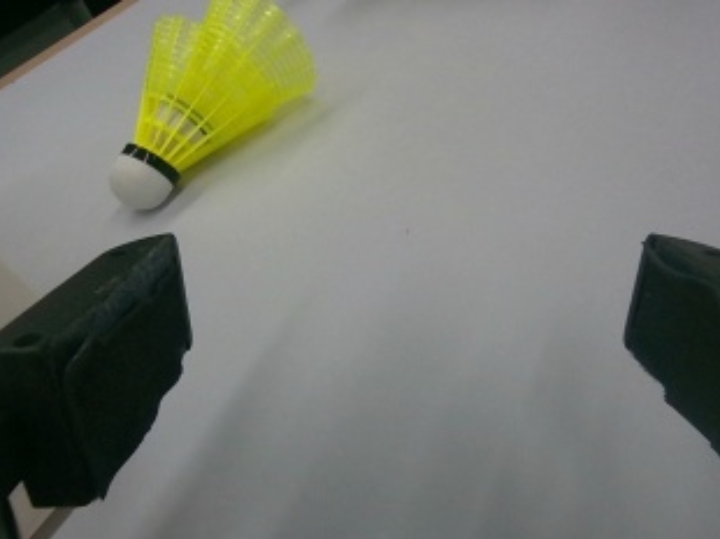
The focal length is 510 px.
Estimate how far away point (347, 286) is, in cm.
18.0
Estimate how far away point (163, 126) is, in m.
0.22
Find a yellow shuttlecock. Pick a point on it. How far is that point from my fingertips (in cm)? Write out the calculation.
Where the fingertips would meet: pixel (396, 257), depth ≈ 10.8 cm
Yellow shuttlecock: pixel (231, 68), depth ≈ 23.1 cm
Forward = object depth - fingertip depth = 23.1 - 10.8 = 12.3 cm
Right of the fingertips ≈ -7.0 cm
Down from the fingertips ≈ -9.2 cm
Total distance = sqrt(forward^2 + right^2 + down^2) = sqrt(12.3^2 + (-7.0)^2 + (-9.2)^2) = 16.9 cm
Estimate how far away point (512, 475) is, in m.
0.13
